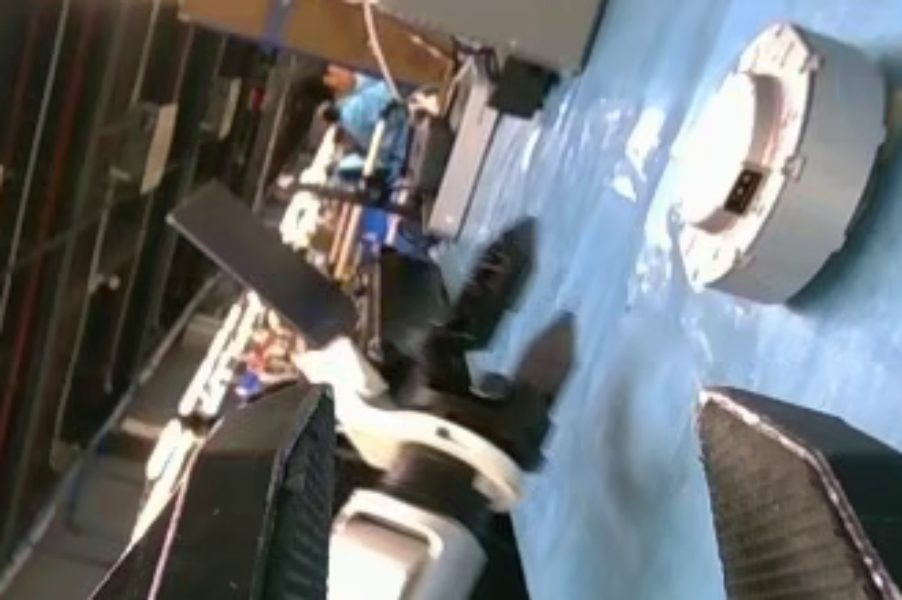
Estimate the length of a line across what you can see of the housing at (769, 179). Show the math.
Real size ≈ 8.4 cm
Edges: (727, 292), (823, 36)
Size in pixels = √((823 - 727)² + (292 - 36)²) = 273 px
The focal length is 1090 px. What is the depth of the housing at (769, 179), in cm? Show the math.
Distance = focal length · real size / size in pixels = 1090 · 8.4 / 273 = 33.5 cm
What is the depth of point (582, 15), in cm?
87.0
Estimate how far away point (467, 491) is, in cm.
45.6
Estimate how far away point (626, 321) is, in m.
0.548
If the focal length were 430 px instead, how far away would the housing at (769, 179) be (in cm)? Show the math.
Distance = focal length · real size / size in pixels = 430 · 8.4 / 273 = 13.2 cm
